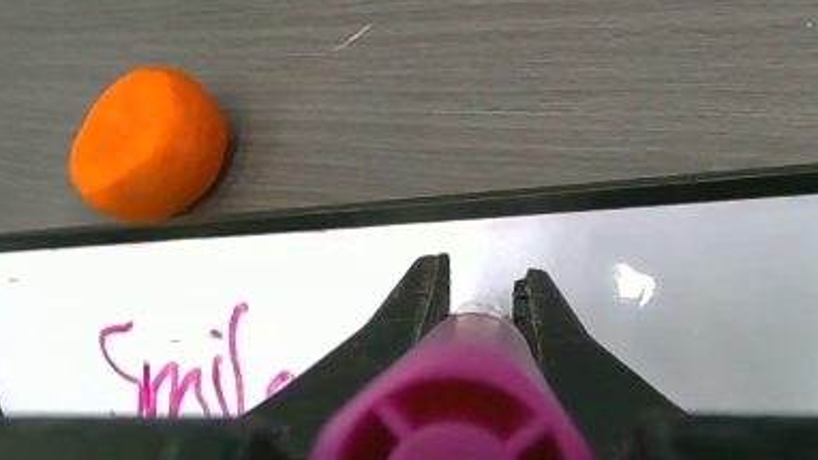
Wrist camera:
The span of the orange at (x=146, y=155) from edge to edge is 3.2 in.
